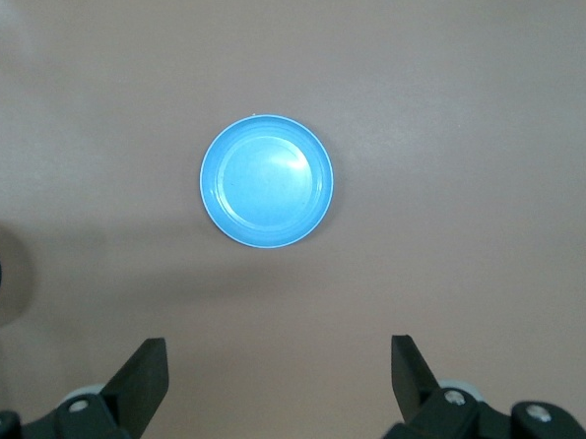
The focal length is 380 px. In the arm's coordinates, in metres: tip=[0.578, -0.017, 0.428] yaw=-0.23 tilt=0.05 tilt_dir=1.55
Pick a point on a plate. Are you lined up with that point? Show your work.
Plate: pixel (266, 175)
Going straight down, the gripper lands at: (298, 224)
Offset right in the image ≈ -0.047 m
Offset up in the image ≈ 0.074 m
Image right, in the arm's axes = (cos(yaw), sin(yaw)) = (cos(-0.23), sin(-0.23)) = (0.974, -0.228)
Image up, in the arm's axes = (-sin(yaw), cos(yaw)) = (0.228, 0.974)
Move = offset right × image right + offset up × image up = -0.047 × (0.974, -0.228) + 0.074 × (0.228, 0.974) = (-0.029, 0.083) m
Goal = tip + move = (0.578, -0.017) + (-0.029, 0.083) = (0.549, 0.066) m
Length of the move = √((-0.029)² + 0.083²) = 0.088 m
Lined up (within 0.02 m)? 0.088 ≥ 0.02, so no
